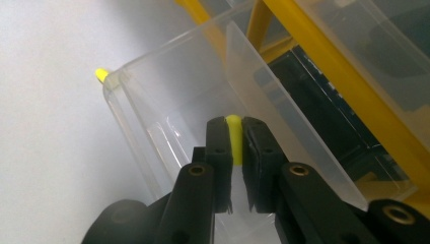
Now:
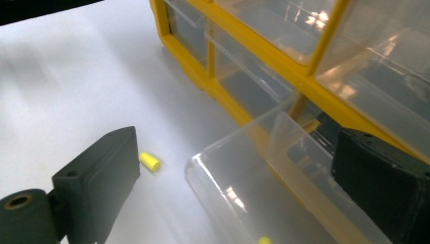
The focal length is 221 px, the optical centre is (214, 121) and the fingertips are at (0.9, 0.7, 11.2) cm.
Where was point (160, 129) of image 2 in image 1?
[120, 43]
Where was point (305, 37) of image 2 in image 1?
out of view
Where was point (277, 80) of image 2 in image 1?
out of view
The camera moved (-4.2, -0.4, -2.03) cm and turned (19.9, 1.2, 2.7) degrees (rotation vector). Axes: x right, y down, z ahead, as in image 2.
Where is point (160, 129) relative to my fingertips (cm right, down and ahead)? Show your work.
Match in image 1: (120, 43)
Lens distortion: small
With the camera's turn undone = (120, 43) rotated by (-19.9, -1.2, -2.7) degrees = (118, 127)
Disparity in x = 118 − 160 = -42 px
Pixels from centre = 118 − 214 = -96 px
Depth = (focal length × move right − pixels from centre × move ahead) / disparity = (221 × (-4.2) − (-96) × (-2.03)) / (-42) = (-928.2 − 194.88) / (-42) = -1123.08 / (-42) = 26.7 cm
Right of the camera = (x − centre x) × depth / focal length = (160 − 214) × 26.7 / 221 = -6.5 cm
Down from the camera = (y − centre y) × depth / focal length = (129 − 121) × 26.7 / 221 = 1.0 cm
From the fingertips = (right, down, depth) − fingertips = (-6.5, 1.0, 26.7) − (0.9, 0.7, 11.2) = (-7.4, 0.3, 15.5) cm
Between the fingers? no
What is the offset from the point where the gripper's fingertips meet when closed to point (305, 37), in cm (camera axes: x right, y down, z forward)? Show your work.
Match in image 1: out of view, so can't triangulate
Depth by eye ≈ 14.0 cm
Right of the camera = (x − centre x) × depth / focal length = (305 − 214) × 14.0 / 221 = 5.8 cm
Down from the camera = (y − centre y) × depth / focal length = (37 − 121) × 14.0 / 221 = -5.3 cm
From the fingertips = (right, down, depth) − fingertips = (5.8, -5.3, 14.0) − (0.9, 0.7, 11.2) = (4.9, -6.0, 2.8) cm
Between the fingers? no
